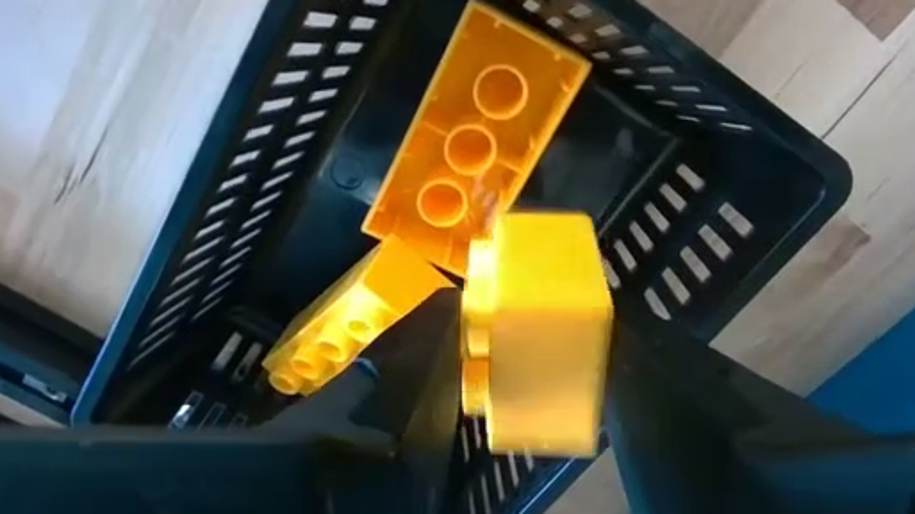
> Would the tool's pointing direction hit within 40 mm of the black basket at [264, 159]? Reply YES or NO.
NO
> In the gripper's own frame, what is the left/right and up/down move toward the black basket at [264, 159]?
62 mm left, then 22 mm up
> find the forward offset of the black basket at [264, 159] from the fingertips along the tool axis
37 mm
